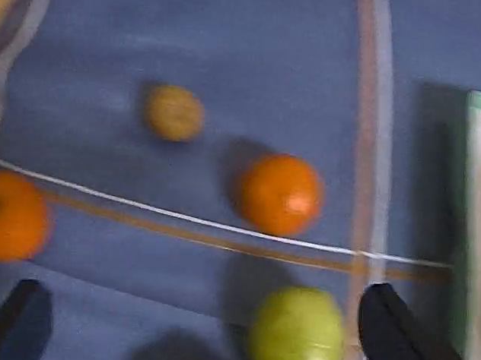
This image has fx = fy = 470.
Pushing the green fruit at x=297, y=349 in a straight line until it touches the small brown fruit at x=173, y=112: which way does the green fruit at x=297, y=349 travel in the camera's view, left or right? Answer: left
If this photo were rotated a quarter turn clockwise, would the small brown fruit at x=173, y=112 end up above or below the green fruit at x=297, y=349? Answer: above
